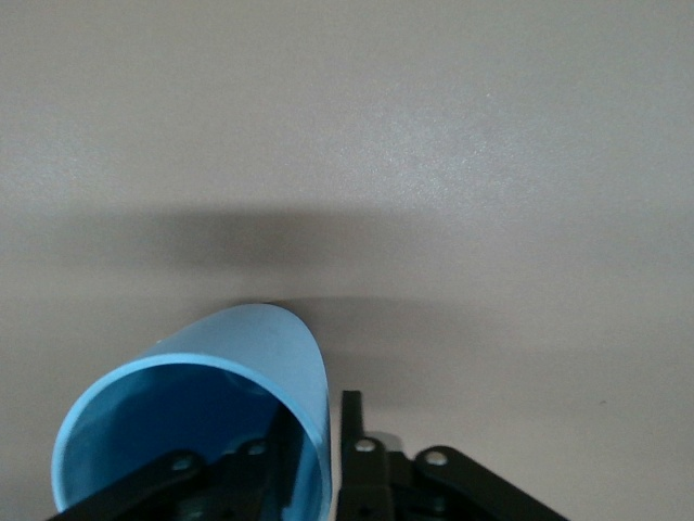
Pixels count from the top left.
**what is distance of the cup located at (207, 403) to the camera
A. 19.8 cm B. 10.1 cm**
A.

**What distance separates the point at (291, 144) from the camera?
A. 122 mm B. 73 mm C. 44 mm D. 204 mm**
D.

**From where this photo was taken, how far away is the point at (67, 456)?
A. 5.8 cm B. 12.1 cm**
B.

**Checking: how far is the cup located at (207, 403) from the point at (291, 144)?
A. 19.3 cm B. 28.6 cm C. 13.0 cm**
C.

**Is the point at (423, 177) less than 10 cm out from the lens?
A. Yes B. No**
B.

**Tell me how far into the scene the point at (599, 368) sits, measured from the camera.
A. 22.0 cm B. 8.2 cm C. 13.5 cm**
A.

